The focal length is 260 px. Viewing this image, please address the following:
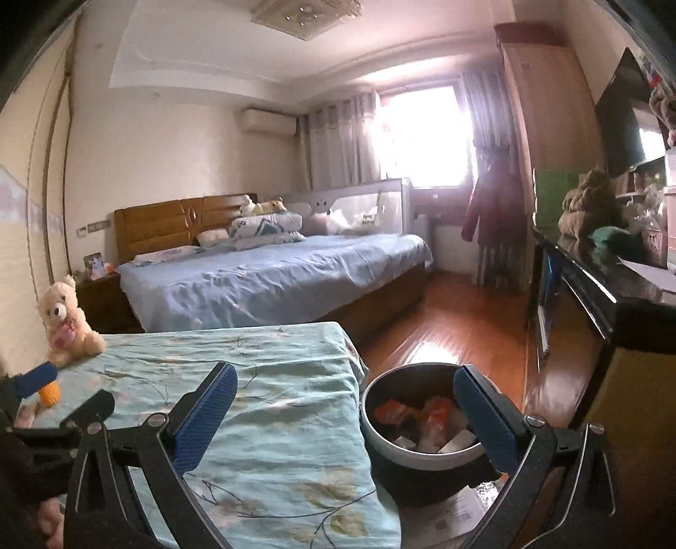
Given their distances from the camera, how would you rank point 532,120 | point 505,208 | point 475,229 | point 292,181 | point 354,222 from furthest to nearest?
point 292,181 → point 354,222 → point 475,229 → point 505,208 → point 532,120

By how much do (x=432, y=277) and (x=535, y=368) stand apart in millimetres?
2009

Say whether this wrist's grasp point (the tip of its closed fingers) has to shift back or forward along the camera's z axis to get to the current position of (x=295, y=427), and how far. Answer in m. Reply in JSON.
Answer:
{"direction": "forward", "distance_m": 0.144}

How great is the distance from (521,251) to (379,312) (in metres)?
1.53

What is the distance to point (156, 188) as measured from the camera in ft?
6.54

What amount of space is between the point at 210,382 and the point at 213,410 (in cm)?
1.1

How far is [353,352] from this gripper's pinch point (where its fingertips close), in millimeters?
340

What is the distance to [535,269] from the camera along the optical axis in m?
1.00

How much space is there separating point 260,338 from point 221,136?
301.3cm

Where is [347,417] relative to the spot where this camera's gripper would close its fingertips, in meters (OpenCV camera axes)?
(0.004, 0.114, 0.157)

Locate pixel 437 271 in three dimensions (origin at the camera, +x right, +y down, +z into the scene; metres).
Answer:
(0.988, -0.201, 2.658)

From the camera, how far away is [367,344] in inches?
55.70

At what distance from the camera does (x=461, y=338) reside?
1392 mm

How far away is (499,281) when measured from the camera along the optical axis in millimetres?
2132

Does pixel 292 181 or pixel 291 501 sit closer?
pixel 291 501

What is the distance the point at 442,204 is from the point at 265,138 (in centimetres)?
236.8

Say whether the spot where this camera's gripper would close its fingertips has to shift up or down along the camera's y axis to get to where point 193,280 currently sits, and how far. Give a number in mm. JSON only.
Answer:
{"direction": "up", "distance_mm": 69}

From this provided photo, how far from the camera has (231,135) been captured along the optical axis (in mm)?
2538

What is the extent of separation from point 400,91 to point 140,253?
3.18 m

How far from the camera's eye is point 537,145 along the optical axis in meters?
1.08

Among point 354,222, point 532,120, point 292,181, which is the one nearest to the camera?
point 532,120

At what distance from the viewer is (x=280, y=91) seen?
2492mm

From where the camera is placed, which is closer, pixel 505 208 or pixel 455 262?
pixel 505 208

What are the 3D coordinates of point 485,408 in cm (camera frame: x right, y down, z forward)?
(5.1, 4.2, 7.8)

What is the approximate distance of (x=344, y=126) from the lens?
2707mm

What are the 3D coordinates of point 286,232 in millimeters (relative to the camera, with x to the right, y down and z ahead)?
(-452, -463, 1998)

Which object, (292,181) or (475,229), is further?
(292,181)
